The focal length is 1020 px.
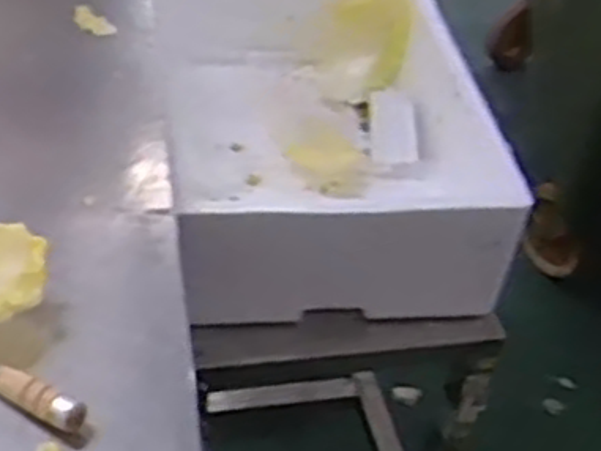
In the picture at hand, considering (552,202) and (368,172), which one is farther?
(552,202)

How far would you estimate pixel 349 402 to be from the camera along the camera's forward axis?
5.546ft

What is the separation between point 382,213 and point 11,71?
1.548 ft

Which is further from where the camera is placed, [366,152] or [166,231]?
[366,152]

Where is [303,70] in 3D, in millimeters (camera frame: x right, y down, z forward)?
(5, -243, 1600)

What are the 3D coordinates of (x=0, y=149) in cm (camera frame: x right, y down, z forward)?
(-36.8, -9.4, 123.2)

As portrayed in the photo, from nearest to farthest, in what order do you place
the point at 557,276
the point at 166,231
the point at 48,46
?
the point at 166,231 → the point at 48,46 → the point at 557,276

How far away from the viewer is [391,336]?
125.2 cm

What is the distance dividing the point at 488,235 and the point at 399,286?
11.9 cm

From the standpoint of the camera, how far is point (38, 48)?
1.189 meters

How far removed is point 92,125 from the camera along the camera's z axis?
1229mm

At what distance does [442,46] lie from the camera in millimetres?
1452

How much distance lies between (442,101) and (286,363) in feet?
1.442

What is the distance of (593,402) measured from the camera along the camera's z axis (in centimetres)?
198.3

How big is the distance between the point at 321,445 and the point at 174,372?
868 millimetres

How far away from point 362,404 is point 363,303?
500mm

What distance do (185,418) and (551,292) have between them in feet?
5.102

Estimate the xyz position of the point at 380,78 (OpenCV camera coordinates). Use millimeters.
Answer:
(124, -229, 1600)

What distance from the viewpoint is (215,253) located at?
44.50 inches

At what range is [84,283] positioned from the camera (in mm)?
884

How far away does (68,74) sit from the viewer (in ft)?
3.944

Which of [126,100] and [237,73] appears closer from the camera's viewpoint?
[126,100]

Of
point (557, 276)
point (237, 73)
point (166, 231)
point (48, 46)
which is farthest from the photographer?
point (557, 276)
